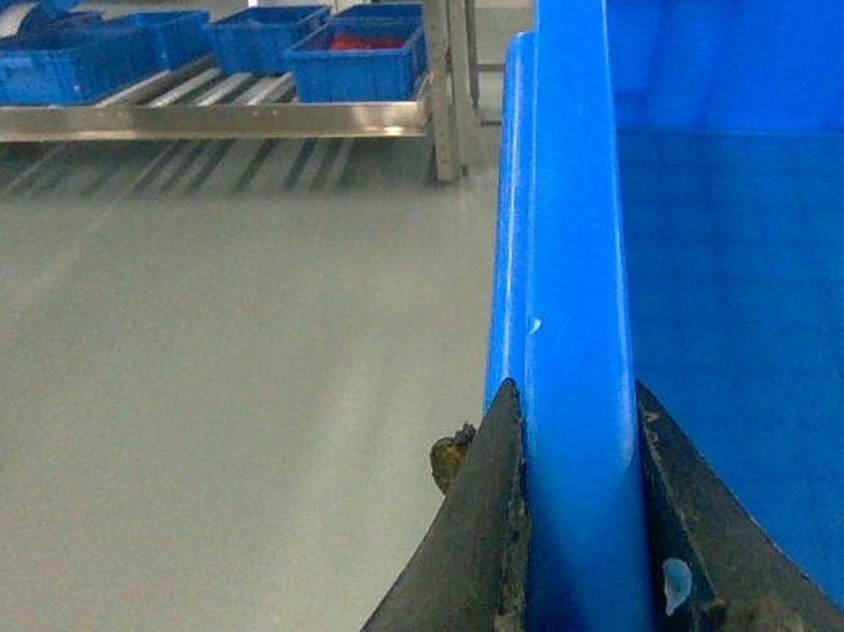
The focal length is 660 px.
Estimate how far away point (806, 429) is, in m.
0.25
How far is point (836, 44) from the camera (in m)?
0.28
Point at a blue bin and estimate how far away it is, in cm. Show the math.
Location: (376, 74)
Endpoints: (289, 62), (425, 59)
Span in the image = √((425 - 289)² + (62 - 59)²) = 136 px
Real span ≈ 36.6 cm
Depth = focal length × real span / span in the image = 660 × 36.6 / 136 = 177.6 cm
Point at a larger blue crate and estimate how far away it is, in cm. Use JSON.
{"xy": [71, 66], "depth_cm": 172.9}
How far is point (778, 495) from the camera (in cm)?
23.3
